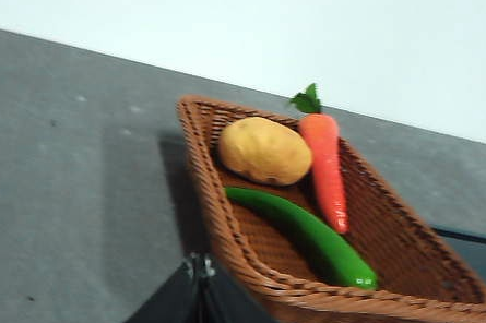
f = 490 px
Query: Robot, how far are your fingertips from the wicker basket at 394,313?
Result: Straight-line range from the fingertips to the wicker basket: 0.198 m.
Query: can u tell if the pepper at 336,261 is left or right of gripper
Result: Relative to the gripper, the pepper at 336,261 is on the right.
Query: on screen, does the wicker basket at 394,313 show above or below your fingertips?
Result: The wicker basket at 394,313 appears below the fingertips in the camera image.
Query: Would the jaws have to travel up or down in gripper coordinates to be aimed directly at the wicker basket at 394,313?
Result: In the end effector's frame, pointing straight at the wicker basket at 394,313 requires the gripper to move down.
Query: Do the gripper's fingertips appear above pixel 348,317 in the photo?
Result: Yes.
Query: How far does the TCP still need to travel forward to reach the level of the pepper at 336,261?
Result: The fingertips would draw even with the pepper at 336,261 after a forward move of 0.198 m.
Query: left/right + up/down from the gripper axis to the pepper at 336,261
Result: To line the gripper up with the pepper at 336,261 in its own frame, it should move 0.098 m to the right and 0.114 m down.
